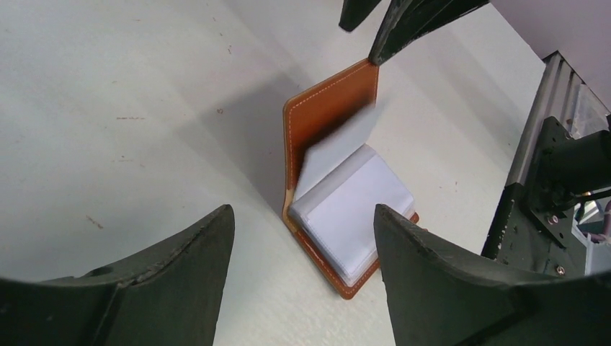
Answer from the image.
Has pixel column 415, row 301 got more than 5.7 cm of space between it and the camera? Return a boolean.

true

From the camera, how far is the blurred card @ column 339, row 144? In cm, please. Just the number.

21.3

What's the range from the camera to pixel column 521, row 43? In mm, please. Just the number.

511

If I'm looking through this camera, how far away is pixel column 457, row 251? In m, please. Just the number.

0.089

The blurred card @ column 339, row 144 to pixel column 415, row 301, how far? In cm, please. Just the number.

13.4

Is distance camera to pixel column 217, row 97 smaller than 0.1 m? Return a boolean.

false

